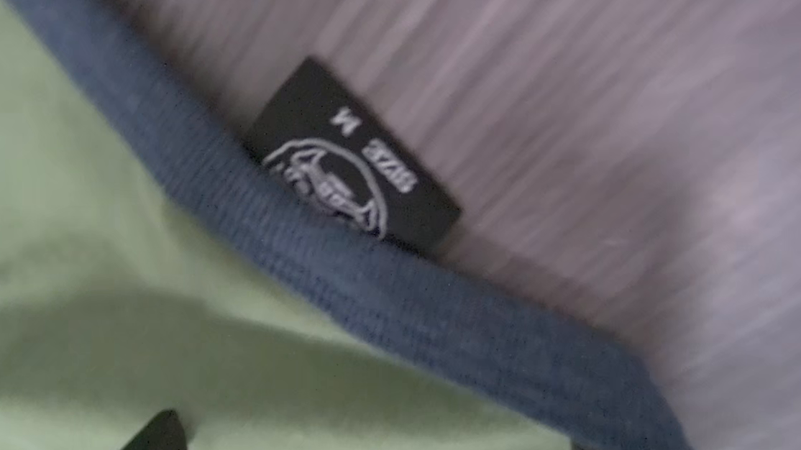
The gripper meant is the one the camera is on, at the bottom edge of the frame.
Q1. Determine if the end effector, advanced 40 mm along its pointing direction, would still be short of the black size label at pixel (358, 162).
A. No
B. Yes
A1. A

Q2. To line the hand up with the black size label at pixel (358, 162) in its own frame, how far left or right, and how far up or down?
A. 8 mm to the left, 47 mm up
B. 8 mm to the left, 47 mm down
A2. A

